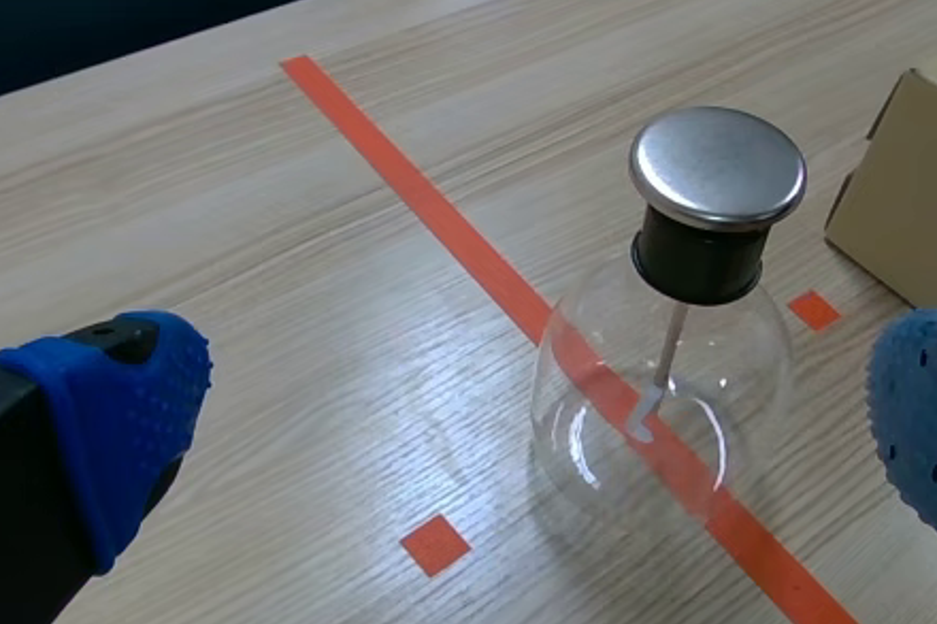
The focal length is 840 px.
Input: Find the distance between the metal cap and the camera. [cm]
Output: It's about 23.3 centimetres away.
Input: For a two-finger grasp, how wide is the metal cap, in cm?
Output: My estimate is 4.8 centimetres.
